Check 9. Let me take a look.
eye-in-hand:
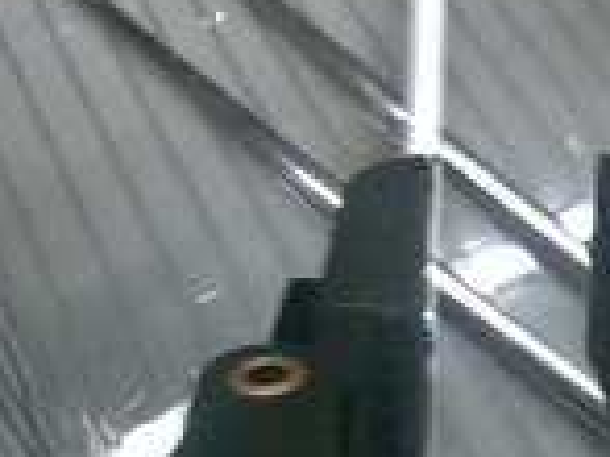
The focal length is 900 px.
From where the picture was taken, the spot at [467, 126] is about nineteen centimetres away.
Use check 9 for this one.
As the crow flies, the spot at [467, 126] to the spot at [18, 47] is ten centimetres.
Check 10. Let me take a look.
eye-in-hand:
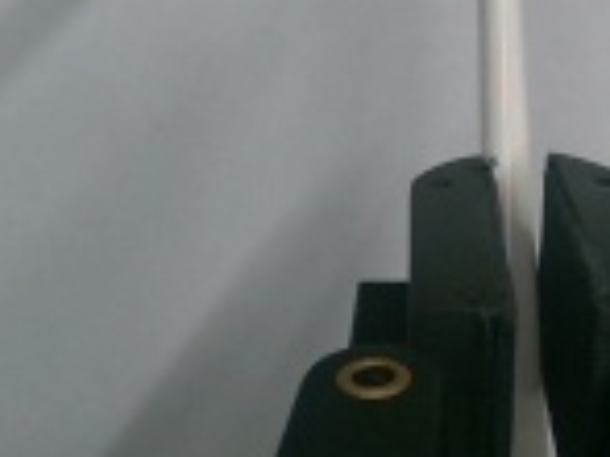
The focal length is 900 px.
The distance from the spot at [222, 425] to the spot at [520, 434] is five centimetres.
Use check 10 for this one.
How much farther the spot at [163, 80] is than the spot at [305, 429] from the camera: nine centimetres.
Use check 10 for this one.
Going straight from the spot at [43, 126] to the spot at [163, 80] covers two centimetres.
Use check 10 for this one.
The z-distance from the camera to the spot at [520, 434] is ten centimetres.
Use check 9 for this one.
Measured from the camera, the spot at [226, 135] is twenty centimetres away.
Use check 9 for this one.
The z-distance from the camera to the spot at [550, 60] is twenty centimetres.
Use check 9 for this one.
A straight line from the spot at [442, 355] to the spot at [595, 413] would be three centimetres long.
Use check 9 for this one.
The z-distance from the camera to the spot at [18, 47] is twenty-one centimetres.
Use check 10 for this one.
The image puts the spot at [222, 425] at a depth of fourteen centimetres.
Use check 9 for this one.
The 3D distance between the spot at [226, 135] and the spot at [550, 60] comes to seven centimetres.
